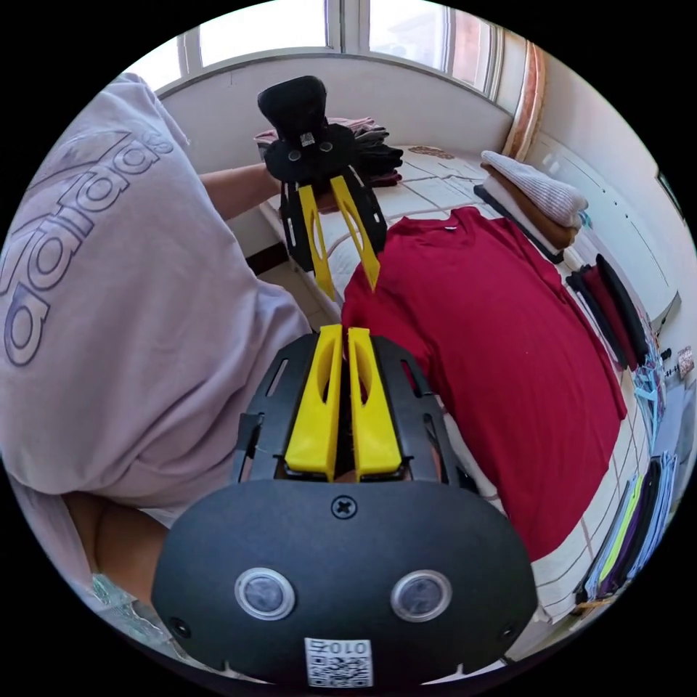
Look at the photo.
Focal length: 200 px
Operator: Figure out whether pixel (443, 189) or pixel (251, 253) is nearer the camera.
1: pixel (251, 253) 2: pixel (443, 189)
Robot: 2
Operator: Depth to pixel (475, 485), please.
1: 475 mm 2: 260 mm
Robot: 2
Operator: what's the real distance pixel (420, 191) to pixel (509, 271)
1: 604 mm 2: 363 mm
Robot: 2
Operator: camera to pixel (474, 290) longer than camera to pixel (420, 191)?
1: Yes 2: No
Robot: 2
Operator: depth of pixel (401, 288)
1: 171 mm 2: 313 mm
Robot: 2
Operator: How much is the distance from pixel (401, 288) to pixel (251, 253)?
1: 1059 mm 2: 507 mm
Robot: 1
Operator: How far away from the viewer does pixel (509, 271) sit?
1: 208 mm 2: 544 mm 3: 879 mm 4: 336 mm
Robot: 4
